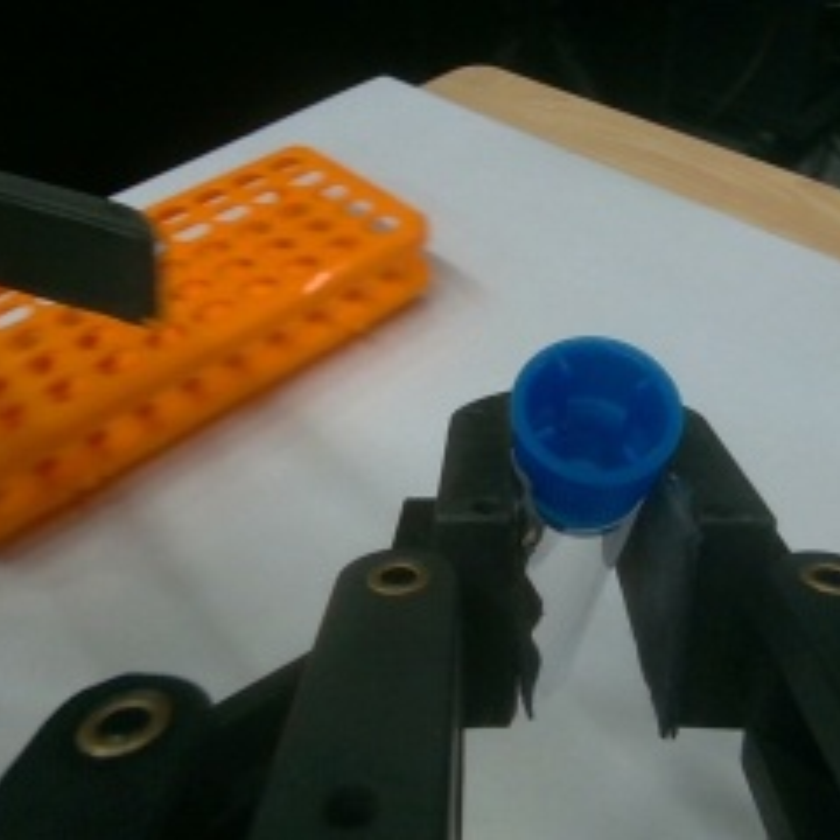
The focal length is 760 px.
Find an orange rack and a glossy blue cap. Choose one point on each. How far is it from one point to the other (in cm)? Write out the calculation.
Orange rack: pixel (29, 393), depth ≈ 29.9 cm
Glossy blue cap: pixel (596, 407), depth ≈ 8.8 cm
Offset across the image ≈ 19.6 cm
Depth offset = 29.9 − 8.8 = 21.1 cm
Distance = √(offset across the image² + depth offset²) = √(19.6² + 21.1²) = 28.8 cm
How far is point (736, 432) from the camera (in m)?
0.321
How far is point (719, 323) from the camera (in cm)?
36.8
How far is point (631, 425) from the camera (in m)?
0.087
